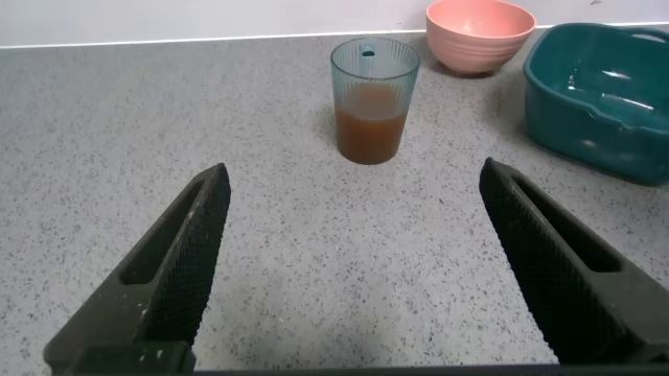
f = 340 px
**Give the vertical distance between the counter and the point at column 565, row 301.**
roughly 179 mm

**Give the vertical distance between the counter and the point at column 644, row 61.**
roughly 57 mm

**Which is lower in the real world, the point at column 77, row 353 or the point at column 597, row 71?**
the point at column 597, row 71

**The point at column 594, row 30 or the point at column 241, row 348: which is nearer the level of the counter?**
the point at column 241, row 348

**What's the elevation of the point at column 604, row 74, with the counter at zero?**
roughly 35 mm

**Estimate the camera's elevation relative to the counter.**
roughly 257 mm

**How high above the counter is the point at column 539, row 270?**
roughly 176 mm

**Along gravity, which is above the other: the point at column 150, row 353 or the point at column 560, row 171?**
the point at column 150, row 353

